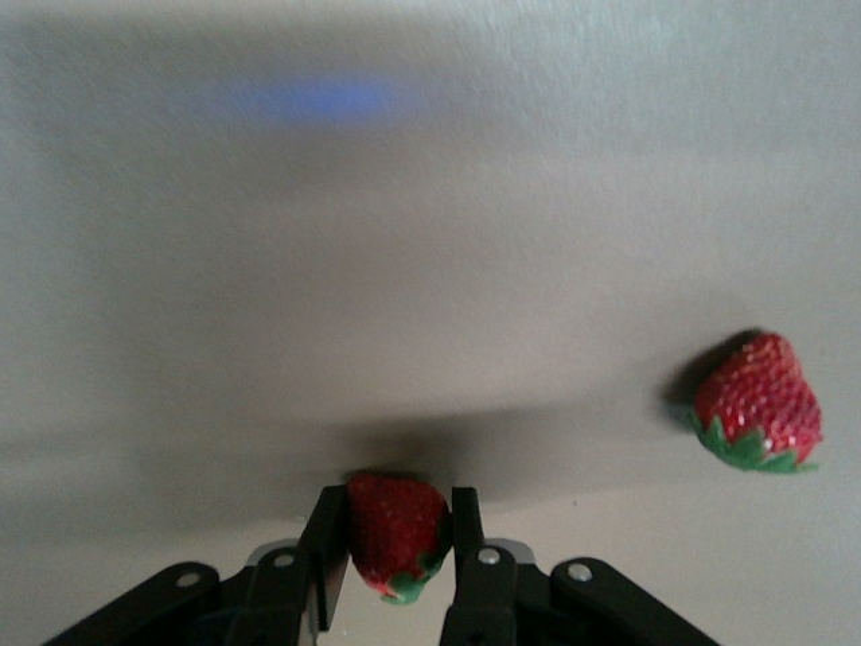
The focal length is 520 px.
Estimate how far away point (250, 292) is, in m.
0.129
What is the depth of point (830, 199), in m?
0.128
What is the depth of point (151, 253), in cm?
12.2
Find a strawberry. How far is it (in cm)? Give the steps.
Location: (398, 514)
Edge pixels: (398, 478), (398, 603)
Size in pixels = 603 - 478 = 125 px
Actual size: about 3.4 cm
Distance = focal length * actual size / size in pixels = 520 * 3.4 / 125 = 14.1 cm
